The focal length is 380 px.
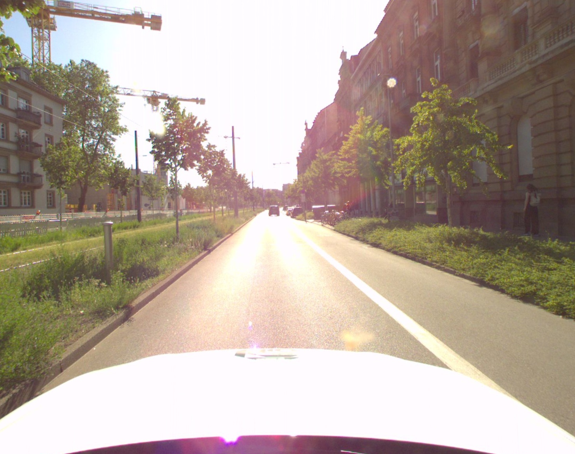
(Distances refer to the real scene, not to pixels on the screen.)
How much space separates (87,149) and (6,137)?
13945 mm

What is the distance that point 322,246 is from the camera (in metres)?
15.5

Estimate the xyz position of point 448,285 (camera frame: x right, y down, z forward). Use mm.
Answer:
(3083, 1102, 7746)

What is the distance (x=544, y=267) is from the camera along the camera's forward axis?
7046mm

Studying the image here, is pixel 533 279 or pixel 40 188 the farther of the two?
pixel 40 188

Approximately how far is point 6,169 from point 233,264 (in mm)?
35545

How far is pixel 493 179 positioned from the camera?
18.5 meters

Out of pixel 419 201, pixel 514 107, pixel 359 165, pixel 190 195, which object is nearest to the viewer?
pixel 514 107

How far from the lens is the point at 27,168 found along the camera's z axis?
37514mm

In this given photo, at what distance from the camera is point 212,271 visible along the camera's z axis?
9.36 m

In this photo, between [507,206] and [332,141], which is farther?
[332,141]

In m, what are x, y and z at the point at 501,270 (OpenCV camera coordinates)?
(3.98, 0.78, 7.57)

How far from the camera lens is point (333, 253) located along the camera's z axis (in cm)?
1293

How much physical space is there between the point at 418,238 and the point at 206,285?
24.8 ft

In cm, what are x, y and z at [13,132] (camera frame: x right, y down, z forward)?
(-2706, -916, 3510)

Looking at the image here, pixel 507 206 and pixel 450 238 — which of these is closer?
pixel 450 238

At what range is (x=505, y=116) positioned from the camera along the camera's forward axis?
17.5 metres

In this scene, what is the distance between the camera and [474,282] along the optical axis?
8119mm

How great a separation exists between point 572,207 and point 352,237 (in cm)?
873

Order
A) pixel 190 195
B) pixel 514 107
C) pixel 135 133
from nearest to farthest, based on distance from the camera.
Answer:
pixel 514 107 → pixel 135 133 → pixel 190 195

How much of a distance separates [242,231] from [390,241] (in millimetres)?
12274

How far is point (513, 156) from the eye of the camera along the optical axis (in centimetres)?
1730

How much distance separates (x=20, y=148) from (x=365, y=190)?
1437 inches
